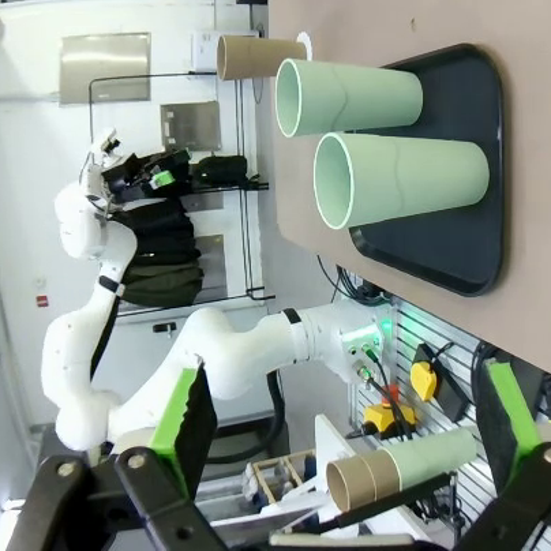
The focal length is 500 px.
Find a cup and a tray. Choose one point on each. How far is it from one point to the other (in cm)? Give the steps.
Cup: pixel (371, 179), depth: about 41.0 cm
Tray: pixel (449, 250), depth: about 55.4 cm
Offset across the image: about 11.9 cm
Depth offset = 55.4 - 41.0 = 14.4 cm
Straight-line distance = sqrt(offset across the image^2 + depth offset^2) = sqrt(11.9^2 + 14.4^2) = 18.7 cm
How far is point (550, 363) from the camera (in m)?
0.422
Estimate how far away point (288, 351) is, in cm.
95.5
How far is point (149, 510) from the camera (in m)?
0.103
